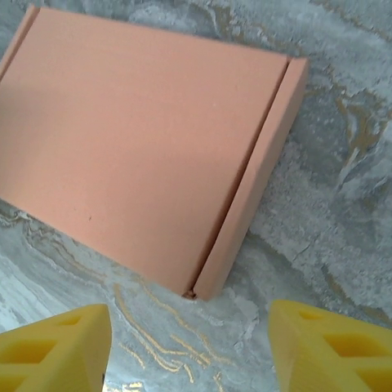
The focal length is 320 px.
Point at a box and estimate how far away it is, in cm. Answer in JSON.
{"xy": [127, 139], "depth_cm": 14.0}
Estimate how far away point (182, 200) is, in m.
0.13
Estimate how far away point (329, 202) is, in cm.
14.8
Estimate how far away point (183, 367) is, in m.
0.15
